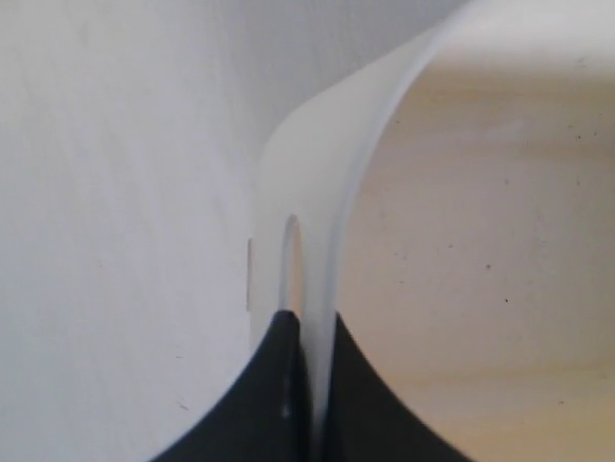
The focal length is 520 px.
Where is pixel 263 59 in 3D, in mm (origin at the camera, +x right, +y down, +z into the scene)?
(-22, -85, 258)

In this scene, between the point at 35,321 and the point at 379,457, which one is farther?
the point at 35,321

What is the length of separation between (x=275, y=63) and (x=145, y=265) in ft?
0.40

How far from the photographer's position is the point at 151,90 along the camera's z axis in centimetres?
25.9

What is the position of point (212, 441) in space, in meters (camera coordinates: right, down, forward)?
(-0.012, 0.027, 0.070)

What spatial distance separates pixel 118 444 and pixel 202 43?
0.21 meters

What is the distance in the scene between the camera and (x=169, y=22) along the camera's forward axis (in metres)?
0.26

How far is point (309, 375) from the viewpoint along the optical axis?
0.327 ft

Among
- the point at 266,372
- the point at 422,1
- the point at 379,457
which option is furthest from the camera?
the point at 422,1

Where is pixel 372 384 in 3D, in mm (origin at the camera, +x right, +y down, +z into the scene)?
(11, 25, 87)

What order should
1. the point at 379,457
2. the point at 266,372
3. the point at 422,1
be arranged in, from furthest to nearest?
the point at 422,1
the point at 266,372
the point at 379,457

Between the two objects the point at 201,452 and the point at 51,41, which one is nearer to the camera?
the point at 201,452

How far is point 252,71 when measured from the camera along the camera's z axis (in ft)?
0.85

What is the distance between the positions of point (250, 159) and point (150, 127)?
0.05 metres

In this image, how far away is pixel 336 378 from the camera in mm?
88

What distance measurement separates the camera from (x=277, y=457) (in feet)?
0.22

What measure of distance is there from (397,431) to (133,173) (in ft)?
0.73

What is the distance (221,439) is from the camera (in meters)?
0.07

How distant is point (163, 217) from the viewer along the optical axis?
268 millimetres

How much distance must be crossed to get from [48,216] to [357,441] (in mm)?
243

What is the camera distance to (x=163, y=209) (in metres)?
0.27

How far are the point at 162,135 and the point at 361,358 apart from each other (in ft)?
0.66

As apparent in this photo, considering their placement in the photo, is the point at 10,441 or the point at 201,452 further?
the point at 10,441
